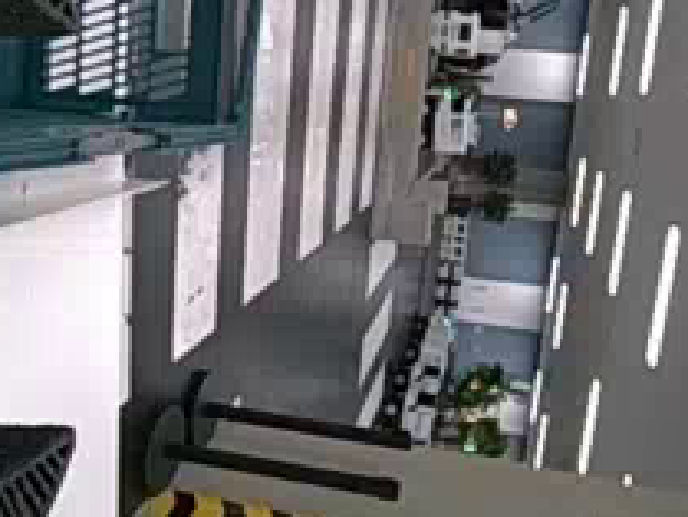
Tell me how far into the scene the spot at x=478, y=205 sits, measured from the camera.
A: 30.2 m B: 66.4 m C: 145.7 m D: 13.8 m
D
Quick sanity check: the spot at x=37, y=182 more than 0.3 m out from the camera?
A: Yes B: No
A
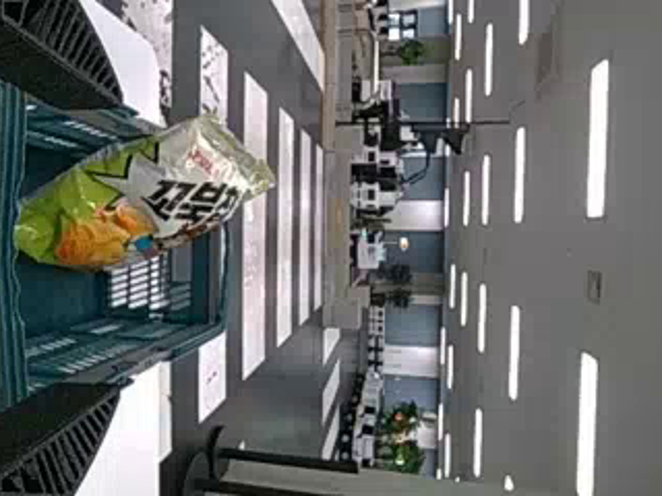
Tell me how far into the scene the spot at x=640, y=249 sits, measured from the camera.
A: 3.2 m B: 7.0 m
A
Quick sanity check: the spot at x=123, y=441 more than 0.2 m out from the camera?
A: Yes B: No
A
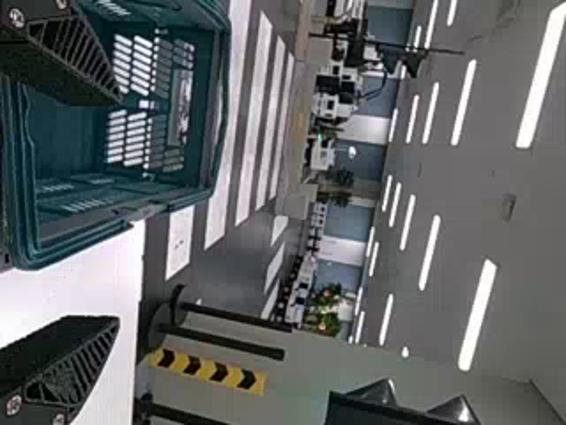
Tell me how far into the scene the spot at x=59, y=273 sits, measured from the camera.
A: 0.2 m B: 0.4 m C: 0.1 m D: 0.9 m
B
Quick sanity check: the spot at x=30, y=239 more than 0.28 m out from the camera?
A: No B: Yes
A
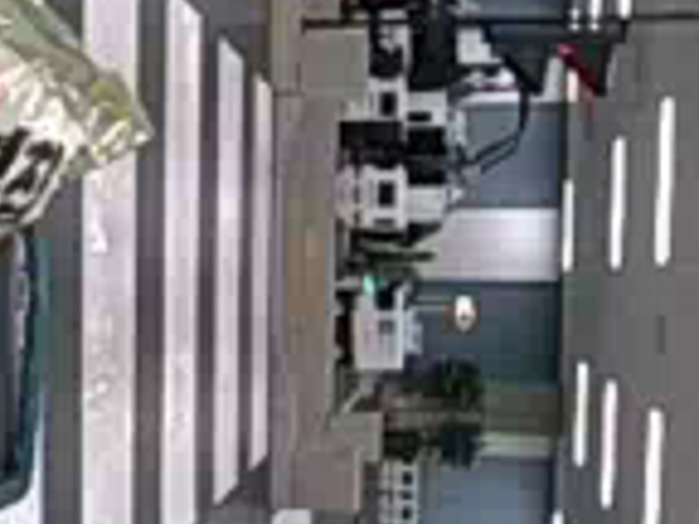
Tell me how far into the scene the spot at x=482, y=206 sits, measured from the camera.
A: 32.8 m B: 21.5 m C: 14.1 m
C
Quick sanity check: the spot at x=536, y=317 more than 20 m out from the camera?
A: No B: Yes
A
